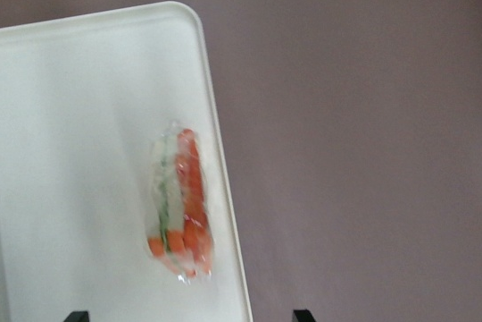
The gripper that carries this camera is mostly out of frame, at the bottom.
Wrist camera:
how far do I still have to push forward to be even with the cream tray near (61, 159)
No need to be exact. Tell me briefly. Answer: About 22 centimeters along the axis.
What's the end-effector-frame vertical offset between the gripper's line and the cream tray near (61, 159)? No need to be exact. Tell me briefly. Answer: 6 centimeters up relative to the gripper axis.
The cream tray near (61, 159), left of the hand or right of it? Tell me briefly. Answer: From what I can see, left.
